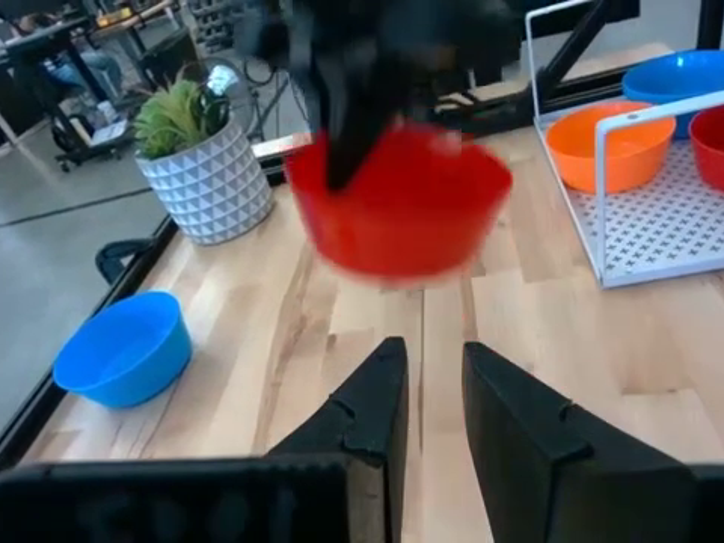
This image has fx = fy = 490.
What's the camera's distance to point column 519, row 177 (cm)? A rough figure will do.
54cm, roughly.
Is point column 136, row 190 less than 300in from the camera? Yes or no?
yes
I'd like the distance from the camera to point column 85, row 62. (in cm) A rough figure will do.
Approximately 423cm.
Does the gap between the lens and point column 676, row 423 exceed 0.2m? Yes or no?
yes
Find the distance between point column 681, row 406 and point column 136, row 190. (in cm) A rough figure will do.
About 377cm.
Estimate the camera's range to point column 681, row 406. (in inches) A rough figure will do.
Depth: 11in.
